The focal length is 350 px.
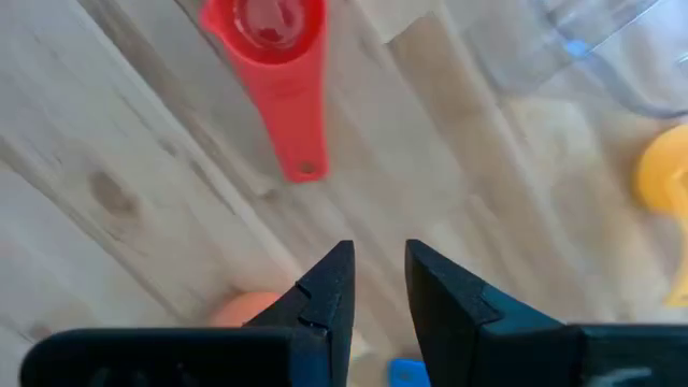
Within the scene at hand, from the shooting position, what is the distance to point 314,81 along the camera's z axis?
0.195 meters

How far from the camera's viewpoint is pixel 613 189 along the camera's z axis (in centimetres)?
25.9

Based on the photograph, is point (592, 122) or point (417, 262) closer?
point (417, 262)

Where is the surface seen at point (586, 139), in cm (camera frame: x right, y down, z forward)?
(16.9, -4.0, 24.7)

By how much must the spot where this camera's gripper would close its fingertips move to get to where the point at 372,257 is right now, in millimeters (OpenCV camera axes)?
(6, 27, 143)

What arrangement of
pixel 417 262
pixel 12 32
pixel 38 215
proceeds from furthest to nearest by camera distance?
pixel 38 215 → pixel 12 32 → pixel 417 262

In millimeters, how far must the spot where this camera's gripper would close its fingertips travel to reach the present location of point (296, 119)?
122

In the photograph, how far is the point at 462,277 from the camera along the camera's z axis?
7.8 centimetres

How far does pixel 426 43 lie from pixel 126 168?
20.8 centimetres

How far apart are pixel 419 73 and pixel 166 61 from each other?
15.7 cm

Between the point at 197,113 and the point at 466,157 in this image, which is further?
the point at 466,157

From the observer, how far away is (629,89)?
0.792 feet

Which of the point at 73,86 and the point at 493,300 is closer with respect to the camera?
the point at 493,300

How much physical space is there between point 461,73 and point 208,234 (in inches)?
7.92

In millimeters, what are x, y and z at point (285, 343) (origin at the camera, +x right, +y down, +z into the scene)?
(-6, 14, 34)

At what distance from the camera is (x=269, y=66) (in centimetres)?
18.9

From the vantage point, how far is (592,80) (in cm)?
23.7

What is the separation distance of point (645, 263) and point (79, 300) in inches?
16.86

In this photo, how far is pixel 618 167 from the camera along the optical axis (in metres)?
0.255

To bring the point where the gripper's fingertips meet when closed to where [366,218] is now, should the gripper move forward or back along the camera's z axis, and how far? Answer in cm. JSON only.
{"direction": "forward", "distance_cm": 13.6}

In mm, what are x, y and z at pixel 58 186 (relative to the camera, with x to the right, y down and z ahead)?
(-186, -5, 219)

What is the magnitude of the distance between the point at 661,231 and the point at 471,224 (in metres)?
0.158

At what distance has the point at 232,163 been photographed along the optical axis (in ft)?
0.745

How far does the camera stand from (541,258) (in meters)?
0.267

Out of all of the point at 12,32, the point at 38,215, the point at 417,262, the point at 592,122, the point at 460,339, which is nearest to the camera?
the point at 460,339

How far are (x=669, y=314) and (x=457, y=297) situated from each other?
1.127 ft

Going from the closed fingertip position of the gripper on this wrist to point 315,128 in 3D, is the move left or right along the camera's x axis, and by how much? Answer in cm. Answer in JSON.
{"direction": "left", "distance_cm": 3.1}
